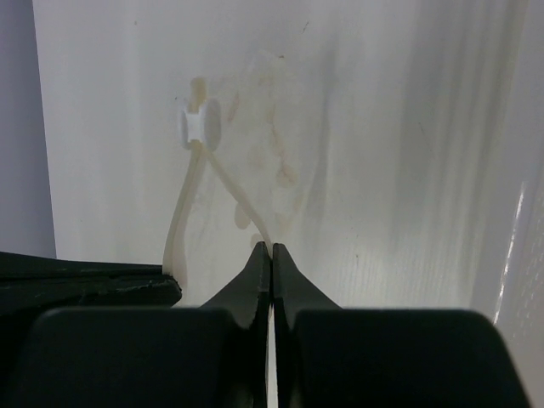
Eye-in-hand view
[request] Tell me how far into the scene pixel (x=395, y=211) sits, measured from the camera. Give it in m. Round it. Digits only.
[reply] 0.24
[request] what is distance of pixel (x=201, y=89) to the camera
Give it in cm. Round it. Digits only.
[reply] 33
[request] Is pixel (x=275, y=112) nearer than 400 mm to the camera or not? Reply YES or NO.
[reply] YES.
